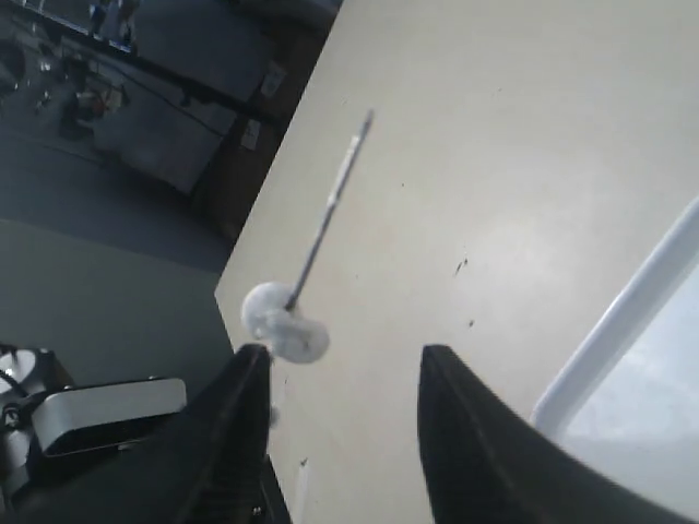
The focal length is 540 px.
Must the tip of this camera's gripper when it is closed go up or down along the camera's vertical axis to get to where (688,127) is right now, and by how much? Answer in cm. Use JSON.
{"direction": "up", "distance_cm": 9.6}

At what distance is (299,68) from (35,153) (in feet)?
3.482

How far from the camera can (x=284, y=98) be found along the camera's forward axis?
1853 millimetres

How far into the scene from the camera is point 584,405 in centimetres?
30.7

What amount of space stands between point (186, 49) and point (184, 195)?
1.704ft

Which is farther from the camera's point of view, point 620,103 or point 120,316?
point 120,316

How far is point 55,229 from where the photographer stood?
151.2cm

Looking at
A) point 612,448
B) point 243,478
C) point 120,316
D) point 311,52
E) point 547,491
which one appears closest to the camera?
point 547,491

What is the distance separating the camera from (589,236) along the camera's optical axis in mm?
341

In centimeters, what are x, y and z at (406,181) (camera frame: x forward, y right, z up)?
(54.3, 5.9, 5.9)

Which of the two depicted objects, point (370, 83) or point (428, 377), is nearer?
point (428, 377)

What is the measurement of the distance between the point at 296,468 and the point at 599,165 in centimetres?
40.8

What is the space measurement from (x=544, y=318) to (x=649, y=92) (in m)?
0.155

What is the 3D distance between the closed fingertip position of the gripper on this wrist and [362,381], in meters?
0.394

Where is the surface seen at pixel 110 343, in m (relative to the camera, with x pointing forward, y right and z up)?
(1.634, -0.715, -0.312)

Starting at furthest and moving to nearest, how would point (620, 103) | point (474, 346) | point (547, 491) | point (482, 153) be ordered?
1. point (482, 153)
2. point (474, 346)
3. point (620, 103)
4. point (547, 491)

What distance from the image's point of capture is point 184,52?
184.4 centimetres

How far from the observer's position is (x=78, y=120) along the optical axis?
251.1cm

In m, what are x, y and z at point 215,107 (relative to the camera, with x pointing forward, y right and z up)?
(1.840, -0.452, 0.451)

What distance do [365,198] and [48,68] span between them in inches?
106.46

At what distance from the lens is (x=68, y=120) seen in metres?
2.509

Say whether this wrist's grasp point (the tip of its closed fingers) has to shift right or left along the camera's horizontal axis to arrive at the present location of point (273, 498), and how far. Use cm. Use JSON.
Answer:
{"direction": "left", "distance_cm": 7.6}

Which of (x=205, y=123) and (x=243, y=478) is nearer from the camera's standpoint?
(x=243, y=478)

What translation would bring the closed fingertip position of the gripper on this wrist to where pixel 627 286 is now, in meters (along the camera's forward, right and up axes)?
(0.179, 0.154, 0.006)

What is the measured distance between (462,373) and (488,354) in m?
0.294

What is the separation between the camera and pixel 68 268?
152.5cm

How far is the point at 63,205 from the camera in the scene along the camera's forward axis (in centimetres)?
168.9
